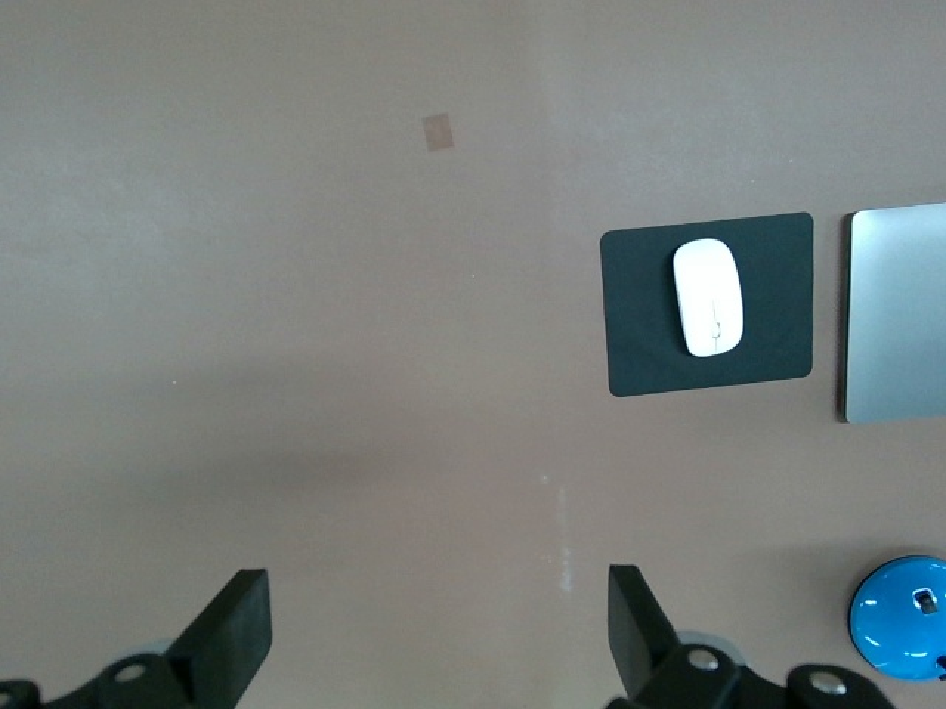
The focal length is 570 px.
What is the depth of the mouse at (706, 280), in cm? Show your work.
Real size: about 11.0 cm
Edge pixels: (700, 240), (719, 354)
Size in pixels = sqrt((719 - 700)^2 + (354 - 240)^2) = 116 px
Distance from the camera = focal length * real size / size in pixels = 570 * 11.0 / 116 = 54.1 cm
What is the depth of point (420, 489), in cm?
58.7
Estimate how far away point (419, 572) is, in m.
0.606
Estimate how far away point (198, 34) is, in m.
0.494
